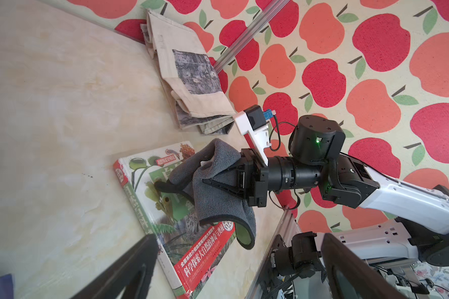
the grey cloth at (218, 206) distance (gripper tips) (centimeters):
15.7
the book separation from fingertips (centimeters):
26.4
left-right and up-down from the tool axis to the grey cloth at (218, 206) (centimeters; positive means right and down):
-3.1, 9.7
